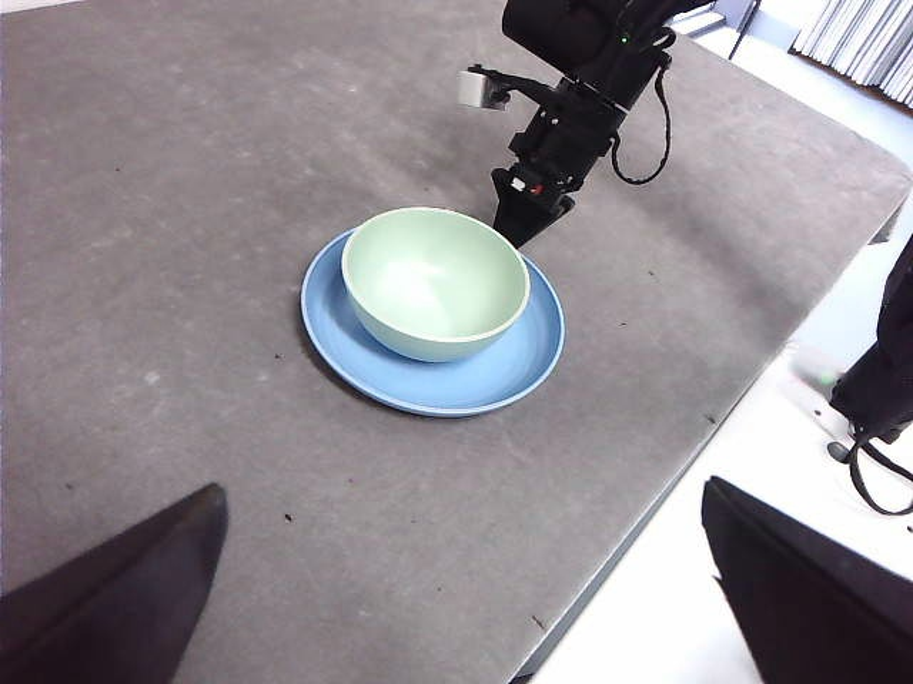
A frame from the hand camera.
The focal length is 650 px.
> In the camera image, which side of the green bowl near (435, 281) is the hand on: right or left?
Right
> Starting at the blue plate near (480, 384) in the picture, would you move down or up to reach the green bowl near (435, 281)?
Up
